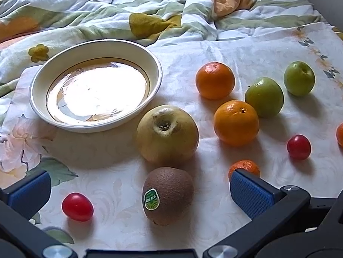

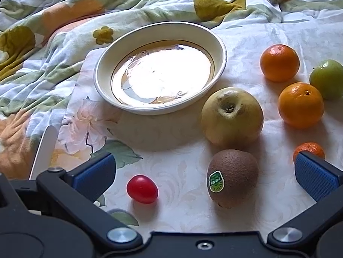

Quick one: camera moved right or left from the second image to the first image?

right

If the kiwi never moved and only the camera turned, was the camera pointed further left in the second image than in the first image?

yes

